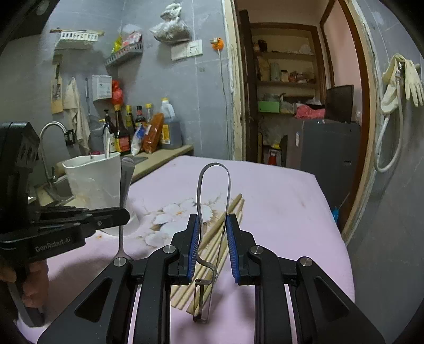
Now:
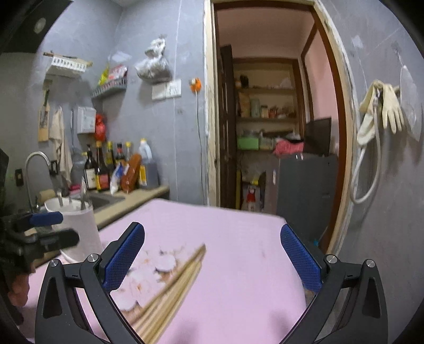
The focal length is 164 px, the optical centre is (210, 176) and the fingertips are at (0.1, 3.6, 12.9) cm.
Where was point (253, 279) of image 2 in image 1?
[297, 227]
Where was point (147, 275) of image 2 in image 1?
[181, 227]
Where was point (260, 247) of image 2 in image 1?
[299, 197]
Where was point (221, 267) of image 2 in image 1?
[262, 216]
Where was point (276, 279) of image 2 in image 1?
[319, 227]
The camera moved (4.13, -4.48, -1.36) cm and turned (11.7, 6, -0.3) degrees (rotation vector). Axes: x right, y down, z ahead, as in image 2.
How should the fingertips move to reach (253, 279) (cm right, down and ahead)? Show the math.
In image 1: (297, 227)
Lens distortion: too large to triangulate
Estimated depth ≈ 22.6 cm
Right of the camera ≈ 7.2 cm
Down from the camera ≈ 17.2 cm
Offset = (right, down, depth) - fingertips = (7.2, 17.2, 22.6) - (0.1, 3.6, 12.9) = (7.1, 13.6, 9.7) cm
If I closed now, would that point be between the fingertips? no
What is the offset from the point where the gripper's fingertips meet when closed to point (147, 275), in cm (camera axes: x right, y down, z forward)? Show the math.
In image 1: (181, 227)
Lens distortion: too large to triangulate
Estimated depth ≈ 23.3 cm
Right of the camera ≈ -11.1 cm
Down from the camera ≈ 17.5 cm
Offset = (right, down, depth) - fingertips = (-11.1, 17.5, 23.3) - (0.1, 3.6, 12.9) = (-11.2, 13.9, 10.4) cm
If I closed now, would that point be between the fingertips? no
